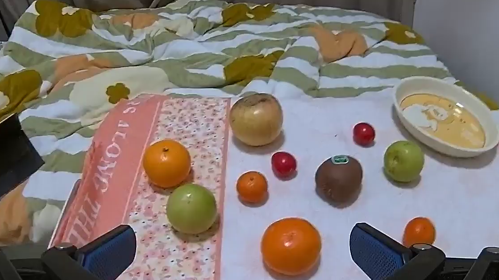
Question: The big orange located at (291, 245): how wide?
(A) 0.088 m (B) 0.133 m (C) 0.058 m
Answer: C

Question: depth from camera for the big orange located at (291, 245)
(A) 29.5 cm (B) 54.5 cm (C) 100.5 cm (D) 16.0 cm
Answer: A

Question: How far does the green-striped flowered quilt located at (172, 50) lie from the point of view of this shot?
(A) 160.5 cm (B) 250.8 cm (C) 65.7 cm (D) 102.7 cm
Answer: D

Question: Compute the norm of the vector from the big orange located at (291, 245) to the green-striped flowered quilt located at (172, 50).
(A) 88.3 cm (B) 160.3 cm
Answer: A

